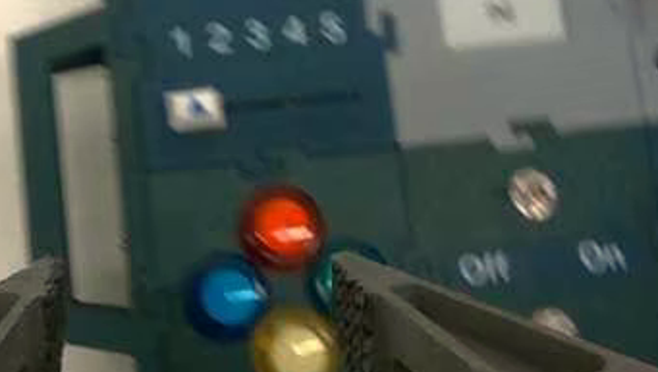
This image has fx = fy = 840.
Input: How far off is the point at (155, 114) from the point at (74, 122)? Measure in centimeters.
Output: About 9.8cm
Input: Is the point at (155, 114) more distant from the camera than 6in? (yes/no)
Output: Yes
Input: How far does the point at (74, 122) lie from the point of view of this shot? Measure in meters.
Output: About 0.397m
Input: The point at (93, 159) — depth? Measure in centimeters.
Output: About 39.8cm
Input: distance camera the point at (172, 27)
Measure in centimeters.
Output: About 32.2cm
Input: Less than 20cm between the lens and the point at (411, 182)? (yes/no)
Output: No
